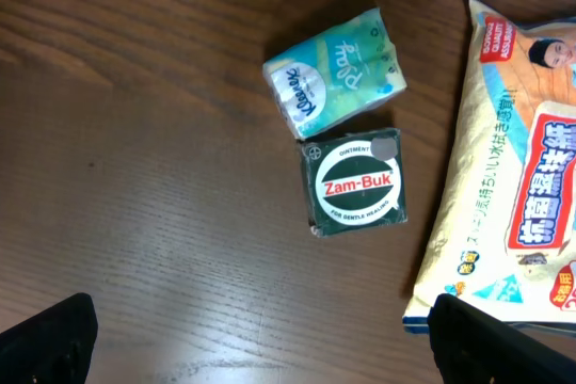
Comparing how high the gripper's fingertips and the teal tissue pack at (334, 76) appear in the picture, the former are lower.
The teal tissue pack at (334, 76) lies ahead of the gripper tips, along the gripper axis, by 14.2 cm.
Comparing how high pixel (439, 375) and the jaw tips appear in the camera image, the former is lower.
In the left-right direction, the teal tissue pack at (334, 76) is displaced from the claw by 4.4 cm to the right.
